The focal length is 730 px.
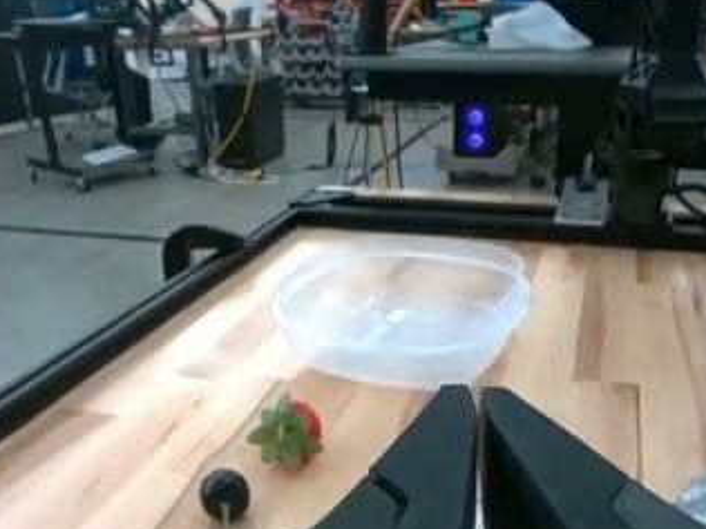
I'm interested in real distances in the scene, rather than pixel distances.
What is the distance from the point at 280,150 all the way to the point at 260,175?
326 millimetres

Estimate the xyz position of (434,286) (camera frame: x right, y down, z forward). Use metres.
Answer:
(0.071, 0.019, 0.615)

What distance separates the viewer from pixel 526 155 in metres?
3.410

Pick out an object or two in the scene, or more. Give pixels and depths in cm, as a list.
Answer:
- tupperware [403, 311]: 56.7 cm

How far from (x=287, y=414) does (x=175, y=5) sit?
4.145 metres

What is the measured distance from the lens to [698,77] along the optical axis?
62.1cm

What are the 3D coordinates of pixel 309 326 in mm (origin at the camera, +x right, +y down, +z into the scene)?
(-29, 44, 504)

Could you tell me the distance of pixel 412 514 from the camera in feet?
0.214

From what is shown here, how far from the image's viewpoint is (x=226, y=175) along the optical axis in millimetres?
4085

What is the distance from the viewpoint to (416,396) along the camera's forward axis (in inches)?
18.08

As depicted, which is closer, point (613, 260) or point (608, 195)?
point (613, 260)

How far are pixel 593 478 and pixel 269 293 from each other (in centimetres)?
57.5

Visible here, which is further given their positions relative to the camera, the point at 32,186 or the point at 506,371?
the point at 32,186

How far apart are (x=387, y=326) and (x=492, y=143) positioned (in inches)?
119.57

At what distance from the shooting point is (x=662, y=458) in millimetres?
381

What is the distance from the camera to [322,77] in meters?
4.593

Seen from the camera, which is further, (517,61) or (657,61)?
(517,61)

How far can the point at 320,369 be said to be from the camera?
49.7 cm
